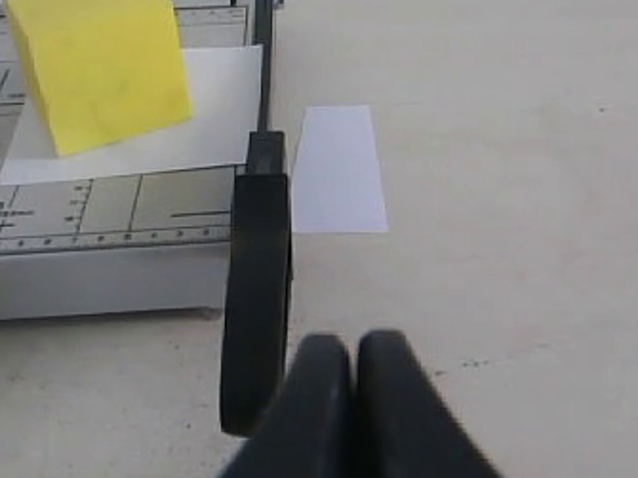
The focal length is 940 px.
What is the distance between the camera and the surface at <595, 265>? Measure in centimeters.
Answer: I'd estimate 39.7 centimeters.
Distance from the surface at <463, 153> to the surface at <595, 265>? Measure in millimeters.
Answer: Best guess: 96 millimeters.
